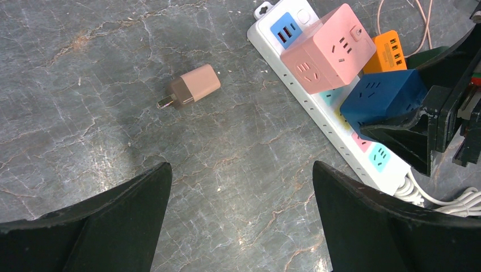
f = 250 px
Q: Compared with the white power strip located at [379, 167], is the small tan charger located at [197, 83] farther from the camera or closer to it?
A: Closer
Q: Down or up: in the picture, where is the white power strip located at [379, 167] compared with the orange USB charger located at [386, 62]?
A: Down
Q: right or left: the small tan charger located at [197, 83] position relative to gripper in the photo?
A: Left
Q: Horizontal position check: is the small tan charger located at [197, 83] right or left of the orange USB charger located at [386, 62] in the image?
A: Left
Q: The small tan charger located at [197, 83] stays put; if you carried the white power strip located at [379, 167] there, would you move it right or left across the image?
A: Left
